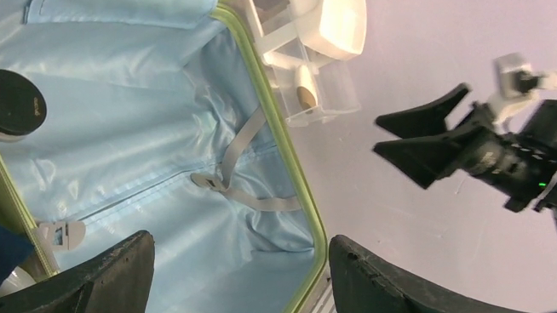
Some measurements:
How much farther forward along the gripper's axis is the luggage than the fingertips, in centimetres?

Close to 26.8 centimeters.

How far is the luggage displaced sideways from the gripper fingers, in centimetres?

From here, 11.7 centimeters left.

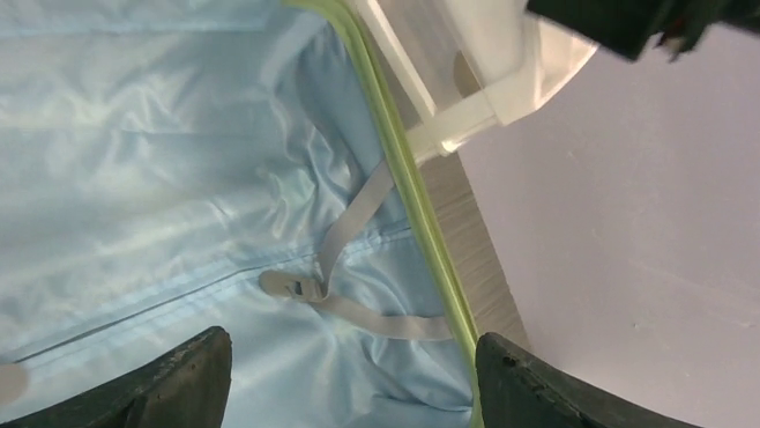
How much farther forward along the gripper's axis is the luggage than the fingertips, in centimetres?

Close to 28.3 centimeters.

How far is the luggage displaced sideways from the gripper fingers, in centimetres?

From here, 16.0 centimeters left.

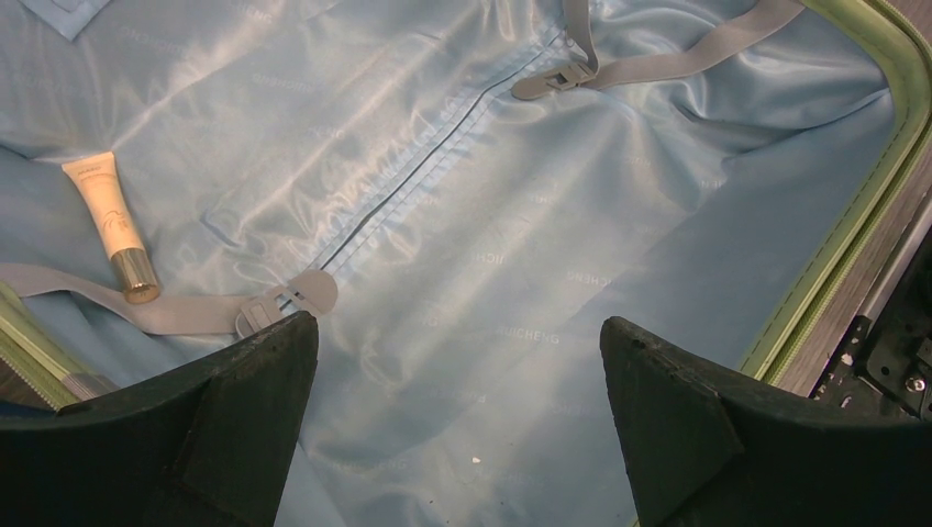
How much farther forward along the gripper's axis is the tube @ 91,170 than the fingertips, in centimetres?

Close to 16.2 centimeters.

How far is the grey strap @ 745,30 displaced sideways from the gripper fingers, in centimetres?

From here, 18.4 centimeters right.

